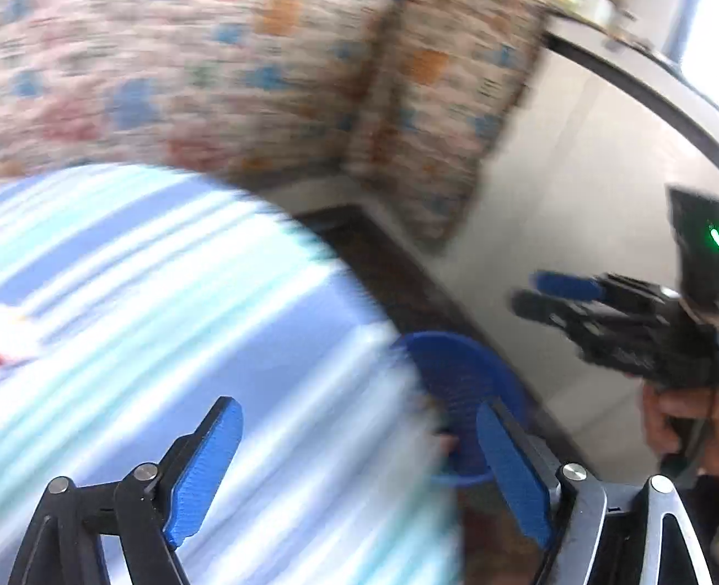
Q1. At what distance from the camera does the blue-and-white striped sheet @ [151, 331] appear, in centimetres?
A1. 18.6 cm

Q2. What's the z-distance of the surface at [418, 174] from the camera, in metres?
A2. 0.722 m

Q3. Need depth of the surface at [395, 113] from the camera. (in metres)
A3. 0.688 m

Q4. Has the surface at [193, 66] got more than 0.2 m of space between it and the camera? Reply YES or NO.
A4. YES

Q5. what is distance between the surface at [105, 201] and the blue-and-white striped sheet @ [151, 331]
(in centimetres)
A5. 18.3 cm

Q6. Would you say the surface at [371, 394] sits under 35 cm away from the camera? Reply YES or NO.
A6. YES

